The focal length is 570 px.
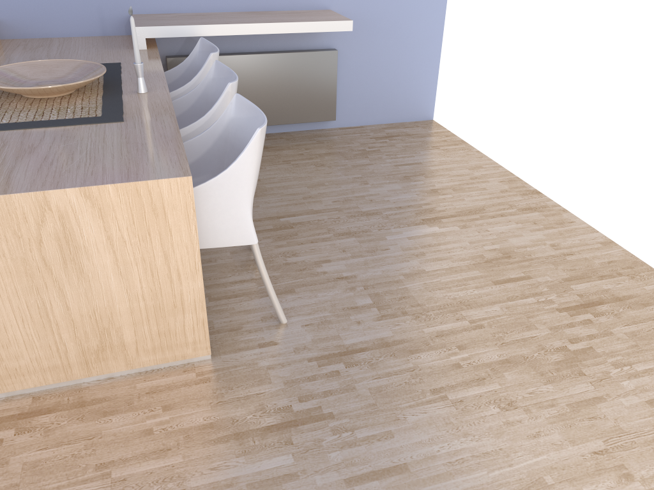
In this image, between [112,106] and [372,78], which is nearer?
[112,106]

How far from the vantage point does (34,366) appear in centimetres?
185

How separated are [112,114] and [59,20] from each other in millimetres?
1706

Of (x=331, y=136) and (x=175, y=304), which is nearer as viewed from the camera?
(x=175, y=304)

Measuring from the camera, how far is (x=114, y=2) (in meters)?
3.46

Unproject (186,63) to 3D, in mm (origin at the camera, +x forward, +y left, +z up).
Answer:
(3227, 799, 1035)

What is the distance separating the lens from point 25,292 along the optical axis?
5.63 ft

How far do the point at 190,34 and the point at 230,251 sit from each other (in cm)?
139

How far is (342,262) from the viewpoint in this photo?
2.64m

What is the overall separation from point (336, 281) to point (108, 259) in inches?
41.5

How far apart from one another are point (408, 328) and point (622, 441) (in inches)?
31.8

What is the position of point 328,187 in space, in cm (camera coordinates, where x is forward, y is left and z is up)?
(337, -1, 34)

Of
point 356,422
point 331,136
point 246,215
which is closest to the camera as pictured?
point 356,422

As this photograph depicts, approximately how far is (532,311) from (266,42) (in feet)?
8.41

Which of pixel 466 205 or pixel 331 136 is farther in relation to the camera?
pixel 331 136

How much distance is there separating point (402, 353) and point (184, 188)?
991 mm

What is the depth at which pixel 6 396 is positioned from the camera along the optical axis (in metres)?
1.88

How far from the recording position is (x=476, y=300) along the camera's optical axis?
2403 millimetres

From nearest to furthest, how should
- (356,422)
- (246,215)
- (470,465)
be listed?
(470,465), (356,422), (246,215)

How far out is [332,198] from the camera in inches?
127

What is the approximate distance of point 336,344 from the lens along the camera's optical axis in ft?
7.01

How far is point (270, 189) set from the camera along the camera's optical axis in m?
3.33

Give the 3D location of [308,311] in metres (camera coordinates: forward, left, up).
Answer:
(2.31, 0.08, -0.27)
